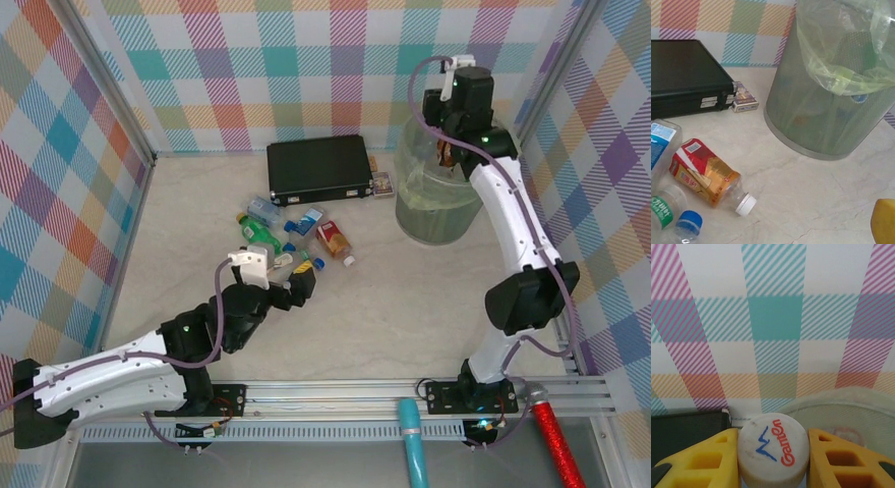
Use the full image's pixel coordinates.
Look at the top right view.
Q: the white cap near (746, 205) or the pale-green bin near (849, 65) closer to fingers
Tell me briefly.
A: Go with the white cap.
